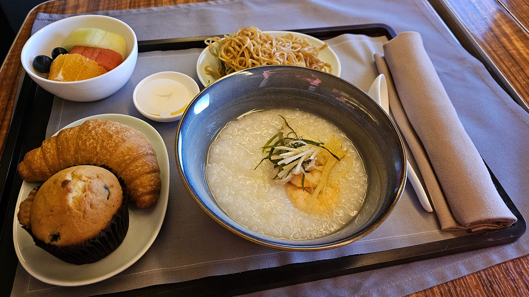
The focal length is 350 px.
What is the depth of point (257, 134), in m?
0.276
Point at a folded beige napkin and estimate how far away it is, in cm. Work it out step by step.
Position in the image: (439, 141)
Endpoints: (392, 39), (482, 228)
Apparent size = √((482 - 392)² + (228 - 39)²) = 209 px
Real size ≈ 17.5 cm
Distance from the camera = focal length × real size / apparent size = 350 × 17.5 / 209 = 29.3 cm
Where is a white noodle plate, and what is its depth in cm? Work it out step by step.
Position in the image: (313, 41)
Endpoints: (197, 65), (332, 50)
Apparent size = √((332 - 197)² + (65 - 50)²) = 136 px
Real size ≈ 14.2 cm
Distance from the camera = focal length × real size / apparent size = 350 × 14.2 / 136 = 36.5 cm
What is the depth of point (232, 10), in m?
0.438
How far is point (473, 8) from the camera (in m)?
0.461
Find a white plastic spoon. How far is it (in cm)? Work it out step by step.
Position in the image: (384, 103)
Endpoints: (374, 79), (428, 211)
Apparent size = √((428 - 374)² + (211 - 79)²) = 143 px
Real size ≈ 13.6 cm
Distance from the camera = focal length × real size / apparent size = 350 × 13.6 / 143 = 33.3 cm
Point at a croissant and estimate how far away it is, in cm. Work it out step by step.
Position in the image: (99, 153)
Endpoints: (29, 151), (158, 166)
Apparent size = √((158 - 29)² + (166 - 151)²) = 130 px
Real size ≈ 9.4 cm
Distance from the camera = focal length × real size / apparent size = 350 × 9.4 / 130 = 25.3 cm
